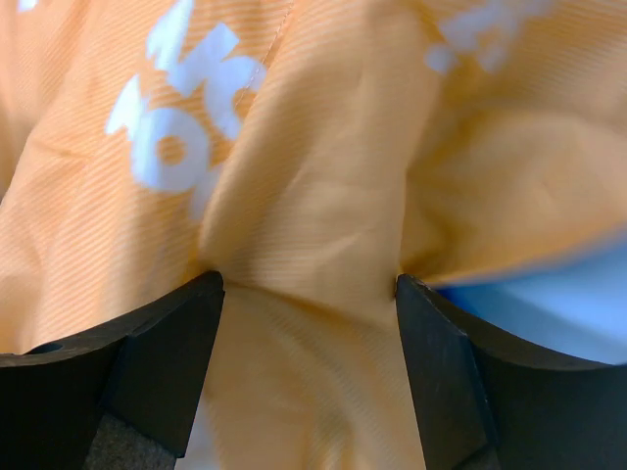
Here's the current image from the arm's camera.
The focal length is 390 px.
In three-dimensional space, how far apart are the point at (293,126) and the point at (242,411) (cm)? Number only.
10.7

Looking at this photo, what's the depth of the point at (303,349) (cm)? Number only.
15.4

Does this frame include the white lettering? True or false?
true

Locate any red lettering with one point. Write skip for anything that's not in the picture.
skip

